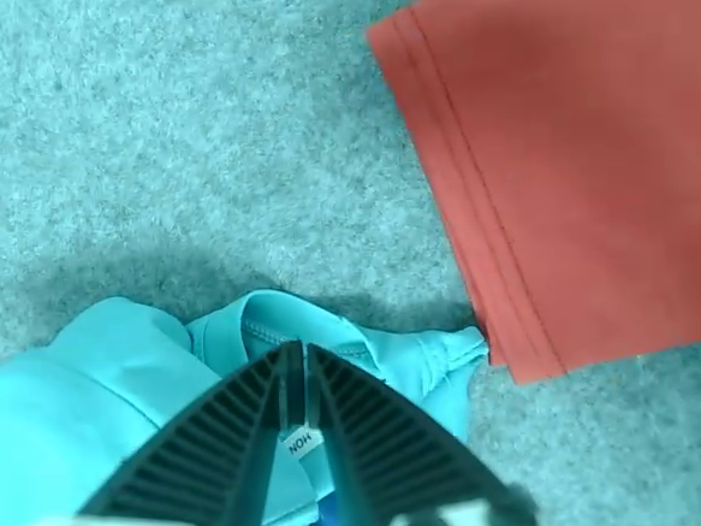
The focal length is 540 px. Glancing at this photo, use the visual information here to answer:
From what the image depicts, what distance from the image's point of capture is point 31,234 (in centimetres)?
26.3

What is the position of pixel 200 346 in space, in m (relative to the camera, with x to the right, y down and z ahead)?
(-0.065, 0.036, 0.233)

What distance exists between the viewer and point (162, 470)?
8.7 cm

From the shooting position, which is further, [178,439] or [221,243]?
[221,243]

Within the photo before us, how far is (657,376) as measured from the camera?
220 mm

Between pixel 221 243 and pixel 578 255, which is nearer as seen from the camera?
pixel 578 255

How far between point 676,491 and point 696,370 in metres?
0.052

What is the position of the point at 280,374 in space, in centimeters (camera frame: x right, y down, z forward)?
(-1.5, 2.5, 11.9)

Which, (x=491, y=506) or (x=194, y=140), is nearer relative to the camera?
(x=491, y=506)

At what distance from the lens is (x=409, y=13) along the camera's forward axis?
8.26 inches

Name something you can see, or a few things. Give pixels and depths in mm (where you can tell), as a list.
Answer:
- teal shirt (97, 382): 190 mm
- small white label (299, 444)

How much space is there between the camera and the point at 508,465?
0.776 ft

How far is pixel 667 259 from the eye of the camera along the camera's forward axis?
0.205m

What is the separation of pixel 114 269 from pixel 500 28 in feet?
0.650

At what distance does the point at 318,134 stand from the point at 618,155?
11.6 centimetres

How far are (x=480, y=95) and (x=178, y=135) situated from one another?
0.427 ft

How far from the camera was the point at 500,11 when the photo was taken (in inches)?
7.99

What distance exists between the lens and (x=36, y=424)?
0.594 ft
